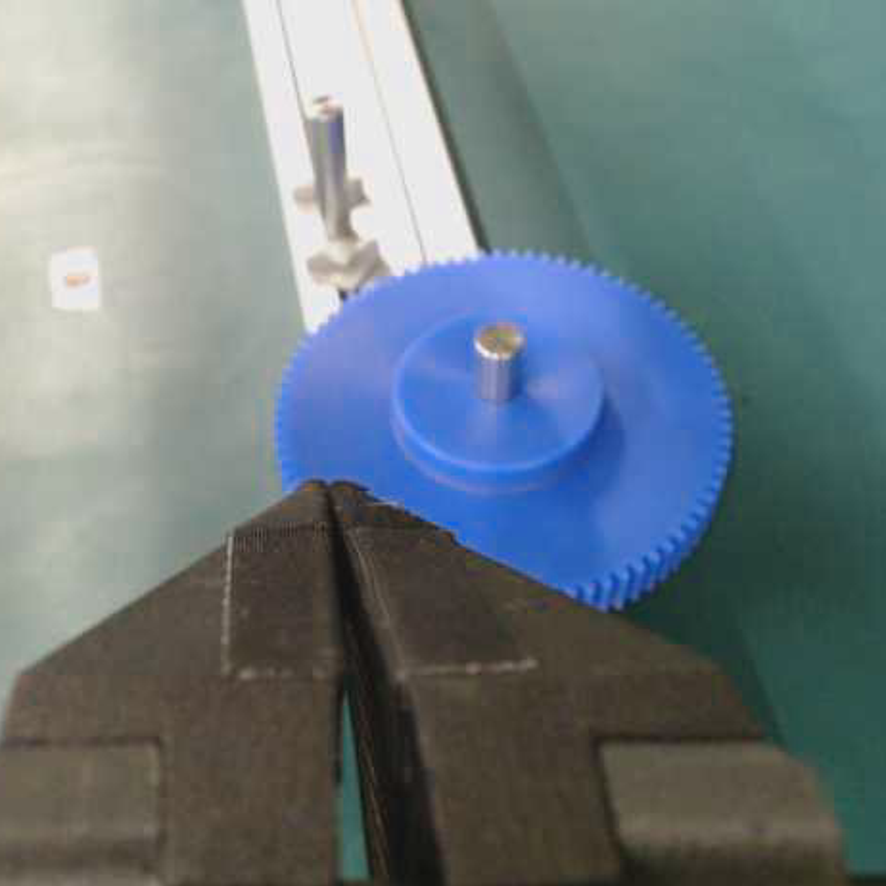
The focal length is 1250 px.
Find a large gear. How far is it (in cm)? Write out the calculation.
Pixel: (585, 480)
Edges: (319, 332), (722, 486)
Size in the image = √((722 − 319)² + (486 − 332)²) = 431 px
Physical size ≈ 11.8 cm
Depth = focal length × physical size ÷ size in the image = 1250 × 11.8 ÷ 431 = 34.2 cm
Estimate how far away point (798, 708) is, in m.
0.333
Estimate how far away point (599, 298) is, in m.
0.355
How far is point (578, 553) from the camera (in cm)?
30.7
